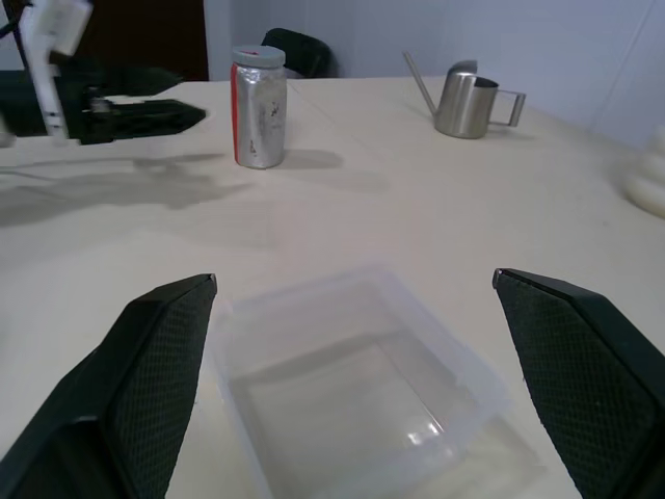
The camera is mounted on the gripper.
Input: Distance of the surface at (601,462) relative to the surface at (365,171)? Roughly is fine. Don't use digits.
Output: four hundred one millimetres
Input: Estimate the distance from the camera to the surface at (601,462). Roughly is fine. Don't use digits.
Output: sixty-five millimetres
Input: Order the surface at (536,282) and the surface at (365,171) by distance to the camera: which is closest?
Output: the surface at (536,282)
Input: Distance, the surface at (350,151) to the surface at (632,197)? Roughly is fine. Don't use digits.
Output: three hundred sixteen millimetres
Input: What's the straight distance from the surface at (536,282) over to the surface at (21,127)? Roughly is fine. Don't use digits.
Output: three hundred fifty-nine millimetres
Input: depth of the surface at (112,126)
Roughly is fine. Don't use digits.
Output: three hundred sixteen millimetres
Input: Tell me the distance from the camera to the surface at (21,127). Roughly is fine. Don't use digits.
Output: three hundred three millimetres
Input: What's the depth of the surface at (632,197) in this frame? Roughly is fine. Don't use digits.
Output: four hundred forty-five millimetres
